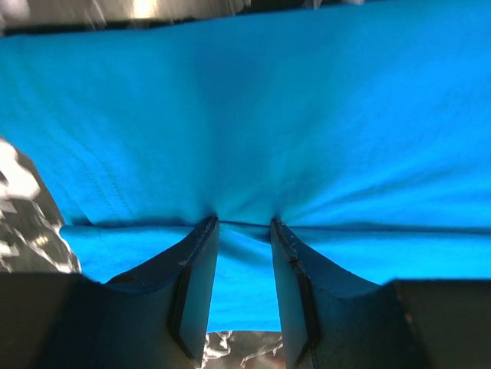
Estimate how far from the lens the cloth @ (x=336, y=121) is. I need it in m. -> 0.112 metres
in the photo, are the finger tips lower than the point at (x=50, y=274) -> no
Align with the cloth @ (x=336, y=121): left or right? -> right
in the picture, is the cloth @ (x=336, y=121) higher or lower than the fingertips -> higher
